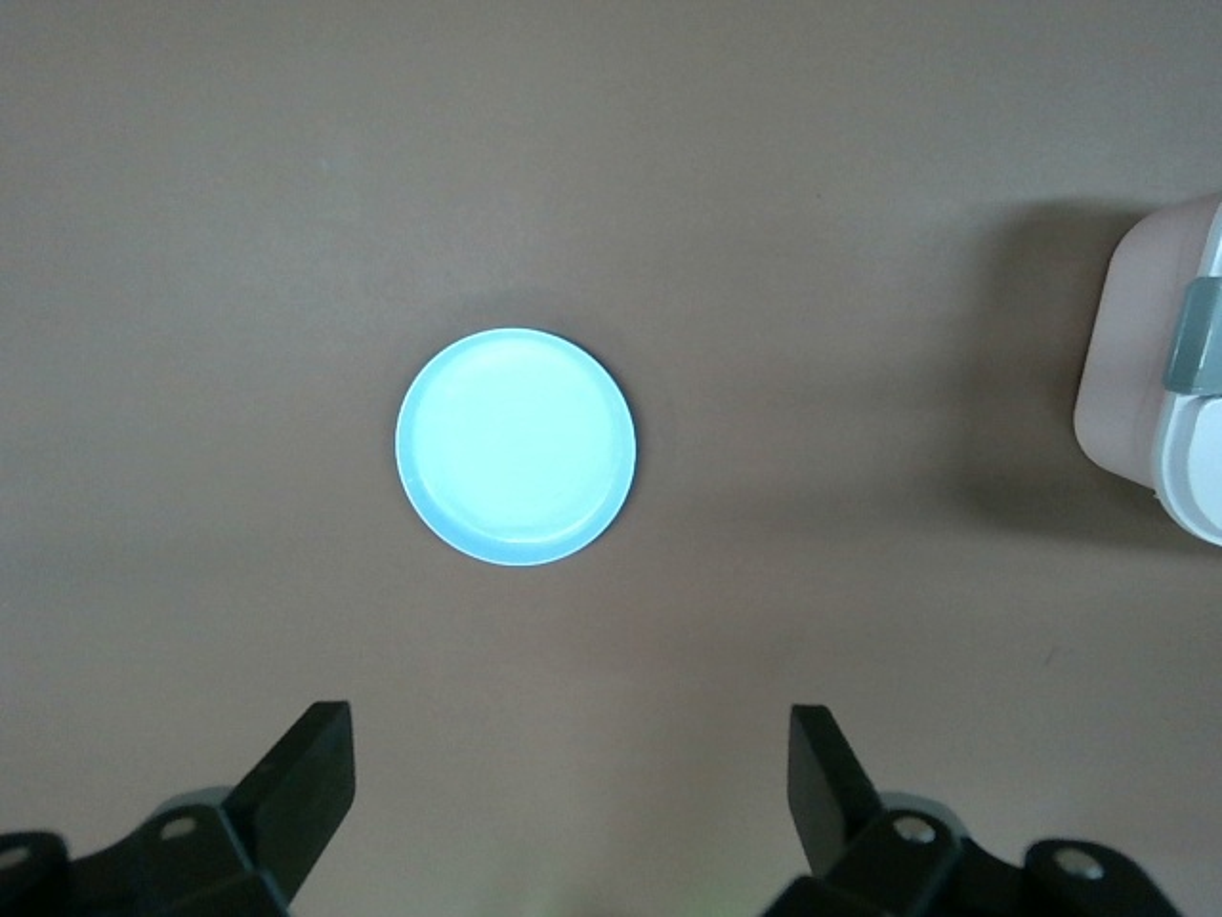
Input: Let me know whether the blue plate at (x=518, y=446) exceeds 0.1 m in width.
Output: Yes.
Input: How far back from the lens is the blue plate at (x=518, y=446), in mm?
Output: 587 mm.
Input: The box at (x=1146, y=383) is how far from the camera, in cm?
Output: 47 cm.
